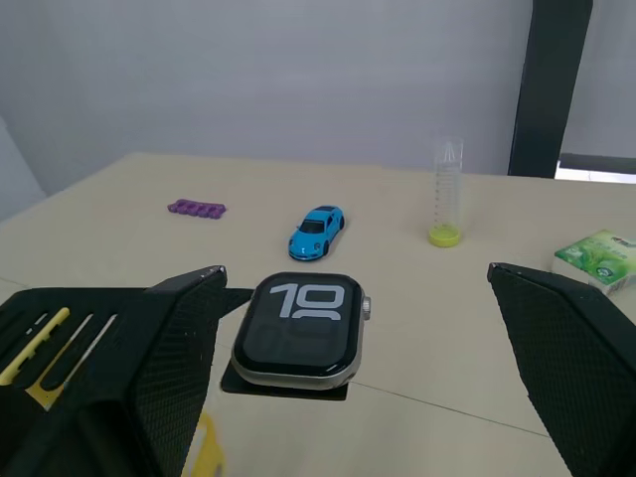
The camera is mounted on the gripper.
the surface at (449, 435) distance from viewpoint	10.4 in
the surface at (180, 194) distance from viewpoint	25.4 in
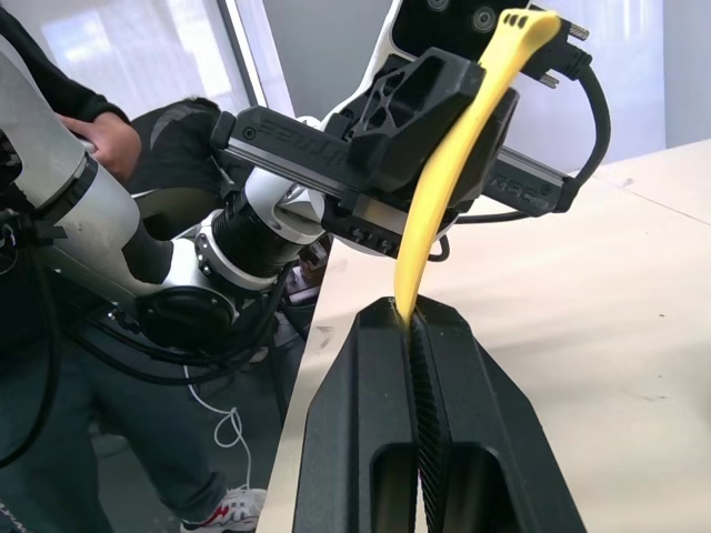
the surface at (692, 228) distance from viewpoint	16.5 in
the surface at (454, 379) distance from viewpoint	2.6 in
